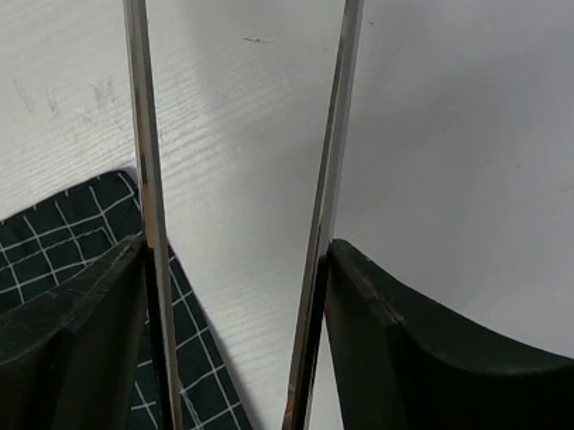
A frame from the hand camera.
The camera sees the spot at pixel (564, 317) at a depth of 9.5 in.
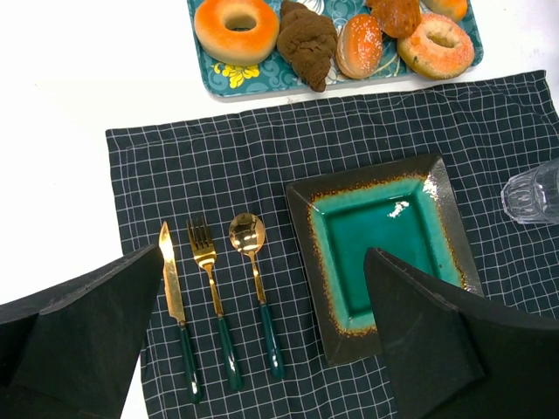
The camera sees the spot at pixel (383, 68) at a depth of 17.4 in.
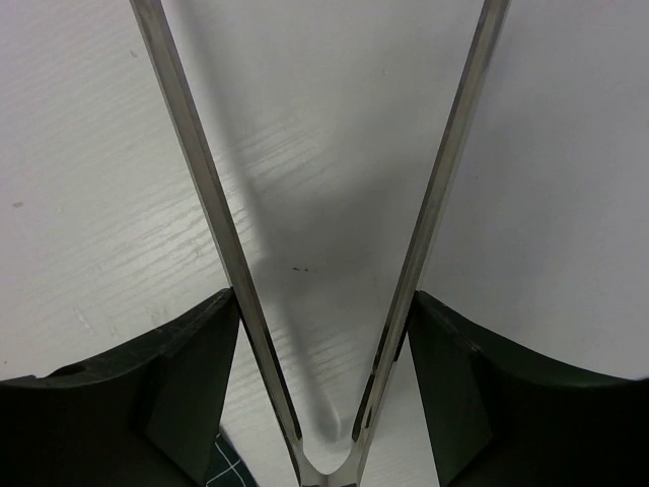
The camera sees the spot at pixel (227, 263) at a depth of 6.5 in.
